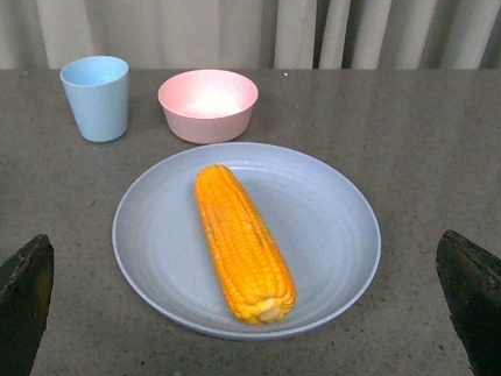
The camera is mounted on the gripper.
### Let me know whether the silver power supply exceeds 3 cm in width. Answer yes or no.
I'd need a view that shows the silver power supply, and this one doesn't.

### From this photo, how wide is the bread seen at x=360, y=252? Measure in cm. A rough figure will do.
I can't see the bread here.

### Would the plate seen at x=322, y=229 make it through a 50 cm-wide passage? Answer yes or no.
Yes

